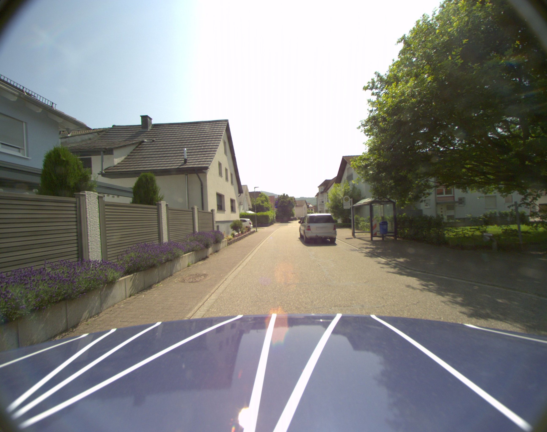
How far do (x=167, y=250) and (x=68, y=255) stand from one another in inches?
79.2

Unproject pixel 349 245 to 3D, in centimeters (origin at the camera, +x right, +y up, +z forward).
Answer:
(421, -155, 1075)

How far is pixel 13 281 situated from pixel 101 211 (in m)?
1.73

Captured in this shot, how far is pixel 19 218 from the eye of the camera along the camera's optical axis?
280cm

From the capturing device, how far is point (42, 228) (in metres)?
3.07

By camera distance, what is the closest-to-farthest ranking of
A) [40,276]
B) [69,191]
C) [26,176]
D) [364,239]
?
[40,276] < [69,191] < [26,176] < [364,239]

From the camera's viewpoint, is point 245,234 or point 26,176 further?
point 245,234

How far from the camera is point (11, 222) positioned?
2.72 meters

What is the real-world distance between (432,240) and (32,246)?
1255 cm

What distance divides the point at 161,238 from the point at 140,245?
2.87ft

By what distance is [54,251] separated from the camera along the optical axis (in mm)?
3218

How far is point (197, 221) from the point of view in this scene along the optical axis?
8554 millimetres

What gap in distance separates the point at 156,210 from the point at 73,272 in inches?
112

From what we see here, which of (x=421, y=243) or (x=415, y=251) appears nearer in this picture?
(x=415, y=251)

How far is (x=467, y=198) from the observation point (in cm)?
2255

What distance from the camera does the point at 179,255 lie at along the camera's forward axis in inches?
217

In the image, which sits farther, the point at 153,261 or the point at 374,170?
the point at 374,170

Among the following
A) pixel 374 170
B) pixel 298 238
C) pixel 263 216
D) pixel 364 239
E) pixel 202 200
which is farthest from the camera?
pixel 263 216

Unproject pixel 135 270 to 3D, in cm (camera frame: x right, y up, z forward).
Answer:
(-292, -110, 404)

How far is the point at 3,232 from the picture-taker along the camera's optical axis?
2637 millimetres

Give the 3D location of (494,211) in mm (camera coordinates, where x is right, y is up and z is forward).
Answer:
(21364, 607, 18679)

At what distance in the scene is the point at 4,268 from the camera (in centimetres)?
262

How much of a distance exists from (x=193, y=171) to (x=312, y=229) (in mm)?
7254
